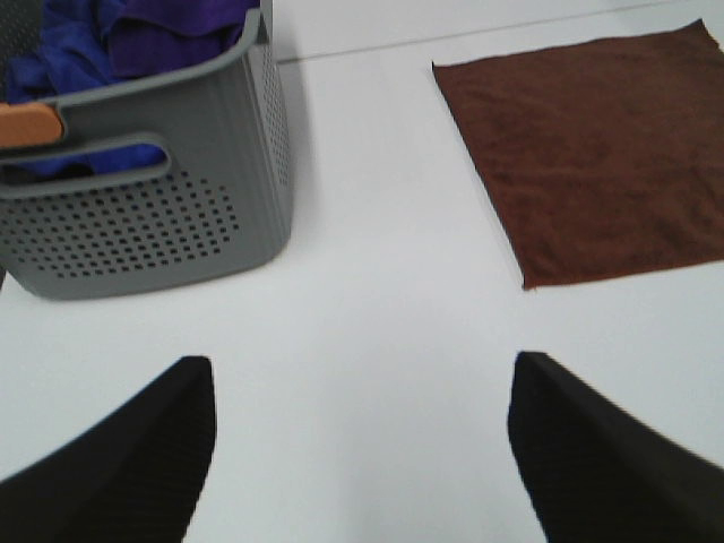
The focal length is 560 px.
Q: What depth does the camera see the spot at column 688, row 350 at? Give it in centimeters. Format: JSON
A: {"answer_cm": 40.7}
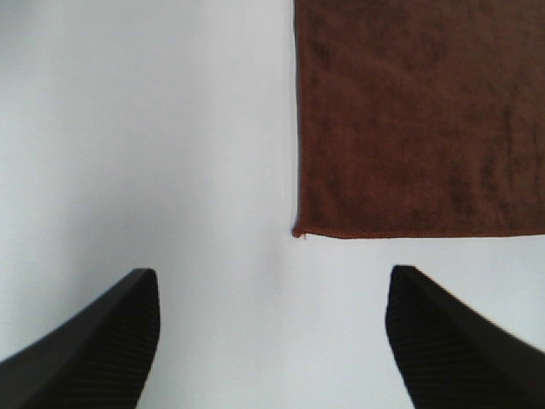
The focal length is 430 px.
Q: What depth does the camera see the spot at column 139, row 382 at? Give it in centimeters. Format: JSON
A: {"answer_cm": 10.7}
